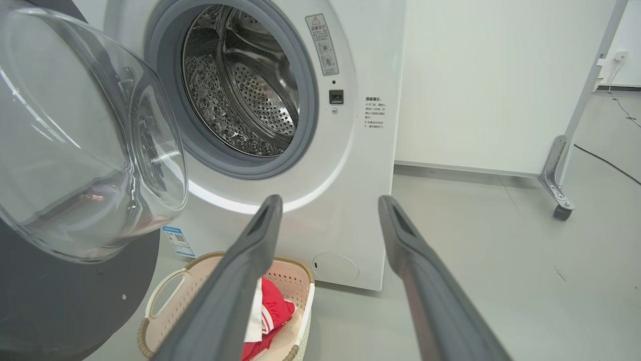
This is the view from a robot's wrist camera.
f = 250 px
(1) Compute the depth of the surface at <185, 225> in camera coordinates. Reply in plain English.
Solution: I'd estimate 23.4 inches.
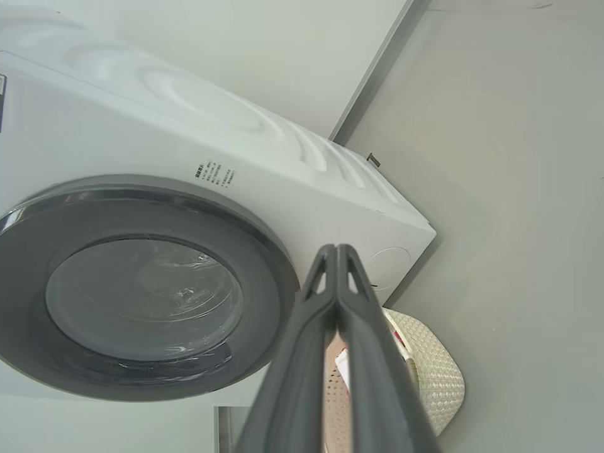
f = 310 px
(2) Compute the depth of the surface at <41, 56> in camera coordinates. Reply in plain English.
Solution: I'd estimate 12.2 inches.
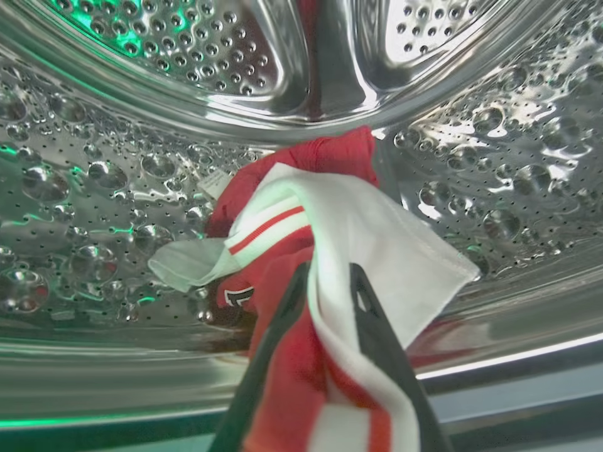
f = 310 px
(3) Compute the depth of the surface at <318, 74> in camera coordinates. Reply in plain English.
Solution: I'd estimate 11.0 inches.
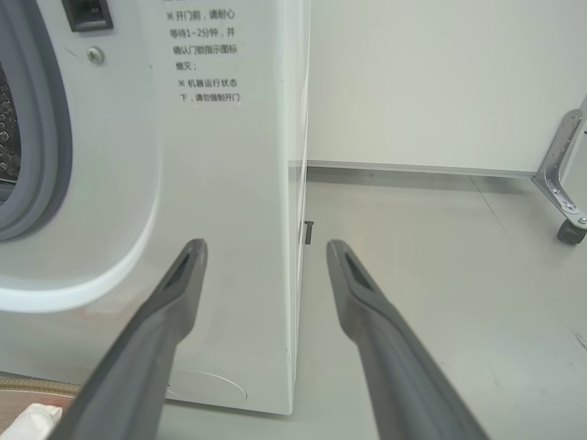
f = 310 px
(4) Compute the depth of the washing machine seen at <217, 184> in camera coordinates. Reply in plain English.
Solution: I'd estimate 6.4 inches.
